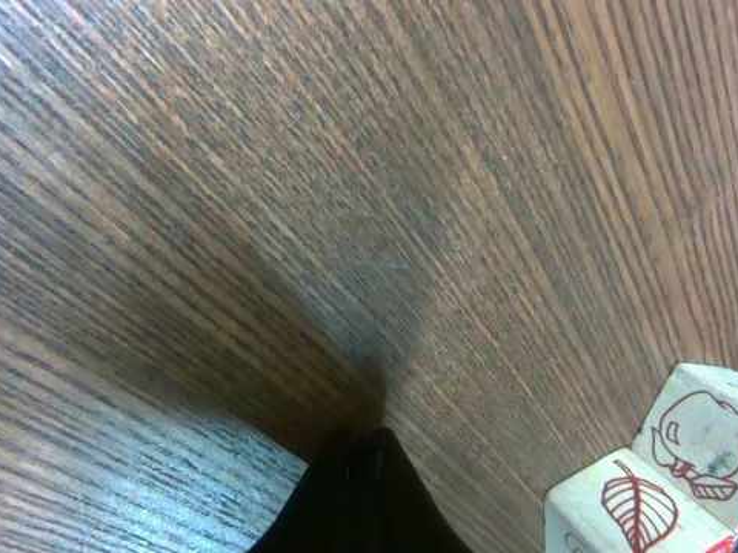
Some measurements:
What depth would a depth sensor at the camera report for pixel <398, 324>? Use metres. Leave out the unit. 0.090
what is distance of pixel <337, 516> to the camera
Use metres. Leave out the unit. 0.063
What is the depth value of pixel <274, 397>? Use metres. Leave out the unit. 0.085
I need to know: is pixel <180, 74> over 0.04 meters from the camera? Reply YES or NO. YES
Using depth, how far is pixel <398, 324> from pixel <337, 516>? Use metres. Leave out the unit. 0.036
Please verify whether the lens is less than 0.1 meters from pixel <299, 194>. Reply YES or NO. YES
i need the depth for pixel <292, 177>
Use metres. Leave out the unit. 0.072
